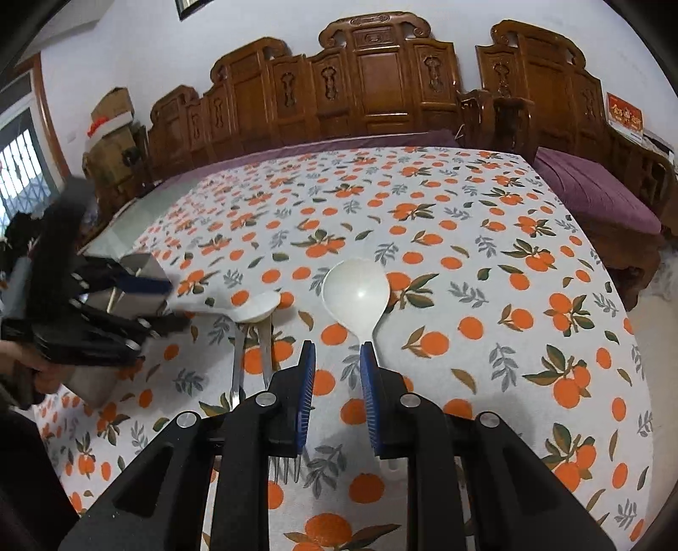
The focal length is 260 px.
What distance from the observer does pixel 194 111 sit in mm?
1212

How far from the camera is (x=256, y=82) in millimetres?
1038

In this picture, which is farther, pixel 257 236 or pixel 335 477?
pixel 257 236

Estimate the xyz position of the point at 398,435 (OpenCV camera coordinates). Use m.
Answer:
(0.018, 0.044, 0.067)

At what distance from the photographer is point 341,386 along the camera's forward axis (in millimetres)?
174

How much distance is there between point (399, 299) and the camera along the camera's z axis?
0.22 metres

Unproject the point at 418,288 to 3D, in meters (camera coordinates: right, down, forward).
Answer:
(0.072, 0.002, 0.225)

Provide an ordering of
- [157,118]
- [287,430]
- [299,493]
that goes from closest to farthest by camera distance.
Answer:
[287,430], [299,493], [157,118]

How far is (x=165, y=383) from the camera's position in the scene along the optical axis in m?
0.20

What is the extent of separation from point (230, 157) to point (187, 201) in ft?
3.24

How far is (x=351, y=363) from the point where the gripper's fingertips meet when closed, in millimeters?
61

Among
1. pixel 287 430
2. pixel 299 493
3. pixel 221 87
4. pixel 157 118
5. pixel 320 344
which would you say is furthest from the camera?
pixel 157 118

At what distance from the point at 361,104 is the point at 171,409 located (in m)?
1.27

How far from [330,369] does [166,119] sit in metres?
2.07

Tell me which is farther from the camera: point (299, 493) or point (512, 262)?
point (512, 262)

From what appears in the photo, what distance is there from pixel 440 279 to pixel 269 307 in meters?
0.15

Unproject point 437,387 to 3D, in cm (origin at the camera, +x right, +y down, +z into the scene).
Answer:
(6.7, 6.9, 15.8)

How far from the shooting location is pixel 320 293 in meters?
0.24

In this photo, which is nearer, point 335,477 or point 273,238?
point 335,477

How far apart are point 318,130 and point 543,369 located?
51.03 inches

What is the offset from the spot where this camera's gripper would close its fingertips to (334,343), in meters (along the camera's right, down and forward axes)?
(-0.003, 0.009, 0.071)

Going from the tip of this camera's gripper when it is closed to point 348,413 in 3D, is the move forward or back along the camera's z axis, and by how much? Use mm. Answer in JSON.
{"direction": "forward", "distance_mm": 29}

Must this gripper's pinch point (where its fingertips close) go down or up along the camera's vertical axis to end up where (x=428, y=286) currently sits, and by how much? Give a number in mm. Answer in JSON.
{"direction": "up", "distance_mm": 36}

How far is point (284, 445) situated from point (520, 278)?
0.799ft

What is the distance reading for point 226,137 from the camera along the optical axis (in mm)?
1267

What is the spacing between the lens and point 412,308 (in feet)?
0.69

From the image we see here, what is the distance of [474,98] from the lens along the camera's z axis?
0.49 m
